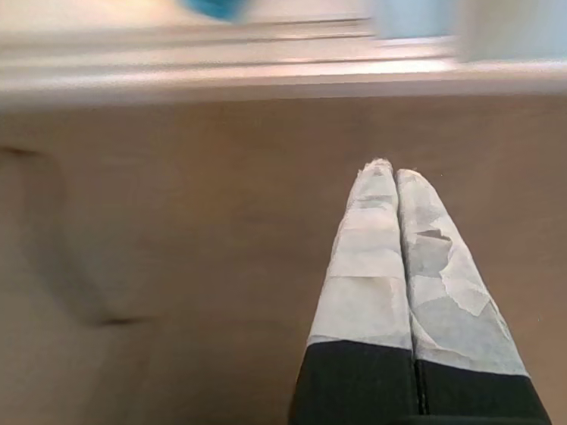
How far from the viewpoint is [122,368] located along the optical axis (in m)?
0.88

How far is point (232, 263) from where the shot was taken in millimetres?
859

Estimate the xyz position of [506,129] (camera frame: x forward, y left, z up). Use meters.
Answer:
(0.769, -0.371, 0.137)

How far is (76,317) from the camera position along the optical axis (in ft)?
3.03

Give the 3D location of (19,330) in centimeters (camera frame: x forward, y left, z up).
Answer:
(94.9, 47.3, -21.4)

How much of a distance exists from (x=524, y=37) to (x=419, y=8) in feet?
0.52

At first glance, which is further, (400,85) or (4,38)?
(4,38)

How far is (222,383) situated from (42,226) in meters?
0.46

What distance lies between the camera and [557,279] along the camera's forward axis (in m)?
0.72

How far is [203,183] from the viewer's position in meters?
0.90

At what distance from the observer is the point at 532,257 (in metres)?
0.73

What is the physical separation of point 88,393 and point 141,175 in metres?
0.39

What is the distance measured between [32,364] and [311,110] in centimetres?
67.2

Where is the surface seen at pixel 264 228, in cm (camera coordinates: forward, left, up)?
(85.3, 2.9, -2.7)

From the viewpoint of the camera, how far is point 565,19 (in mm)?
572

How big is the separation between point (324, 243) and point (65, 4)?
642mm

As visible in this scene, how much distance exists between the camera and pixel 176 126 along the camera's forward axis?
3.048 feet

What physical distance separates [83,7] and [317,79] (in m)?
0.46

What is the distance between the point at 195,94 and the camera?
2.950ft
